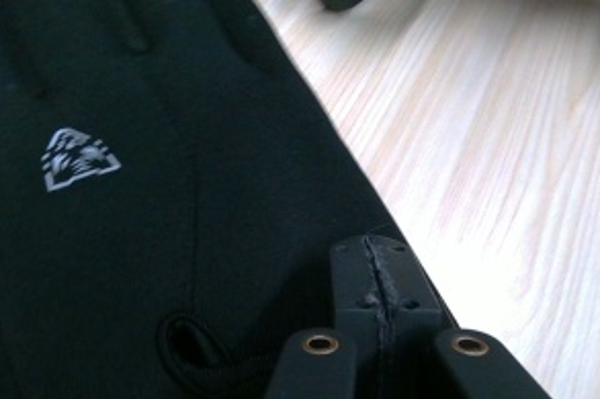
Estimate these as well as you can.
<question>I need the width of the small grey logo located at (78, 158). In cm, please.</question>
<answer>1.5</answer>
<question>Distance of the small grey logo located at (78, 158) from the lens in cm?</question>
<answer>10.8</answer>
